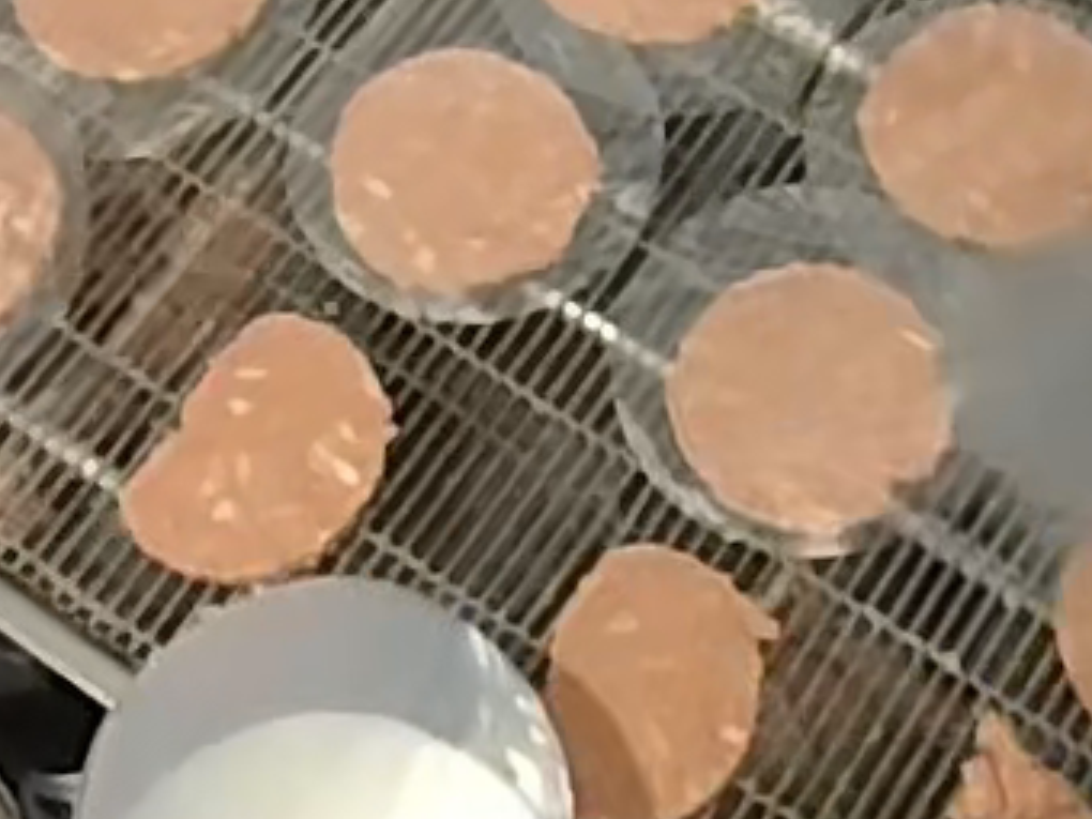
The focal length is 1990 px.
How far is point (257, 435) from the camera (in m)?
0.609
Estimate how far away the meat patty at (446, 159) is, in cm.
64.9
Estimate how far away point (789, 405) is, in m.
0.612
